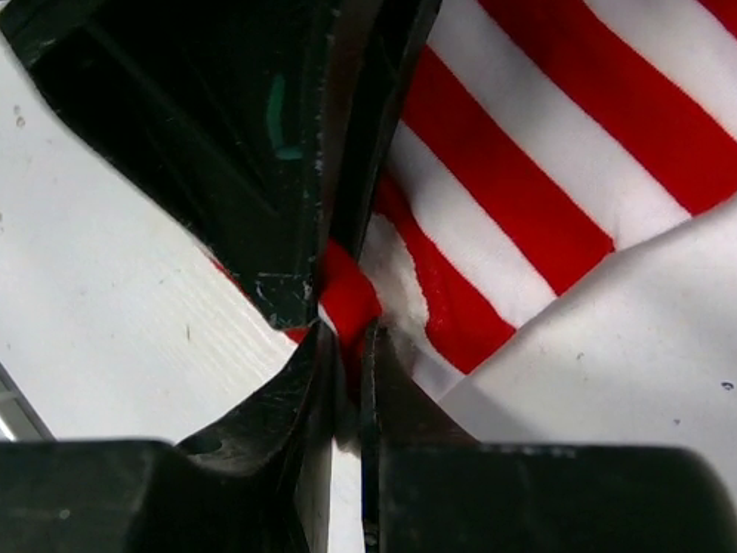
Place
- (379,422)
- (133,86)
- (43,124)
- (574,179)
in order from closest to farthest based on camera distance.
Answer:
1. (379,422)
2. (133,86)
3. (574,179)
4. (43,124)

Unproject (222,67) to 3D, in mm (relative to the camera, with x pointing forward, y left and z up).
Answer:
(109, 27, 39)

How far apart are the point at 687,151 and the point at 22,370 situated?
23.6 centimetres

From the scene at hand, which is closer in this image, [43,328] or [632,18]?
[632,18]

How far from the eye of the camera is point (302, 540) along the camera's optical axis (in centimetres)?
7.2

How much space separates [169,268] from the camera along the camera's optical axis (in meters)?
0.19

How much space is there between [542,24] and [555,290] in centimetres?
6.1

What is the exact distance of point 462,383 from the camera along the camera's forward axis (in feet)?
0.49

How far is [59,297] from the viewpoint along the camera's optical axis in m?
0.21

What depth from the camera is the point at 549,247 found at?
0.14 metres

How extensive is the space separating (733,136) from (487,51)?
0.189 ft

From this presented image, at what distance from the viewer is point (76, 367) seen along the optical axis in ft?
0.70

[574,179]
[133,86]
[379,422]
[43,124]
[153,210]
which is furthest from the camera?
[43,124]

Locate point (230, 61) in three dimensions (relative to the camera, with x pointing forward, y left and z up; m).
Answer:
(0.107, 0.026, 0.040)

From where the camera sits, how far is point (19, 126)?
22.1 cm

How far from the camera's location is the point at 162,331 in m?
0.19

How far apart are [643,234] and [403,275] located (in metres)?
0.06

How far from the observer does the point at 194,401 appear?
0.19m

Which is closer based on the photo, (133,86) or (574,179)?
(133,86)

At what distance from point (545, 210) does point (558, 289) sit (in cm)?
1.9

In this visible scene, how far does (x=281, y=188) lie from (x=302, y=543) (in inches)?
2.78

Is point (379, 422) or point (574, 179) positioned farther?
point (574, 179)

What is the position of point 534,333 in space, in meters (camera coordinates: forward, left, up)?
(0.142, -0.041, -0.014)
